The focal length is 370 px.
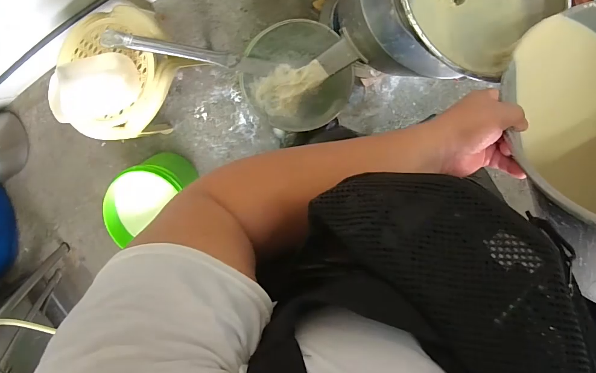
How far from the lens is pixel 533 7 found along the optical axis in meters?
0.494

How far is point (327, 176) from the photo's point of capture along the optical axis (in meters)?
0.327

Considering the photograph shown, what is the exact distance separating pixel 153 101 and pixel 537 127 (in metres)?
0.812

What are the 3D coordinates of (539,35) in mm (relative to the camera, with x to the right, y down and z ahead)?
(316, -208, 391)

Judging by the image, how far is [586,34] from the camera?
0.382 m

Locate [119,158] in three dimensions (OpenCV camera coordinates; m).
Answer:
(-0.696, -0.105, 1.317)

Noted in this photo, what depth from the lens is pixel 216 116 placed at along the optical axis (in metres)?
1.305

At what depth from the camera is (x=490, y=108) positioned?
338mm

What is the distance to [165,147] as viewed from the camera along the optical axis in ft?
4.408

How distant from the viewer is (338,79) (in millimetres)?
957

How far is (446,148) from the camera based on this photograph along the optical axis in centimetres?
34.9

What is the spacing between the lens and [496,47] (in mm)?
514

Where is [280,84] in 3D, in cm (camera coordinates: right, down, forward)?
(-5.0, -27.5, 97.9)

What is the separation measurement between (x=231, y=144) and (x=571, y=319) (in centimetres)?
124.8
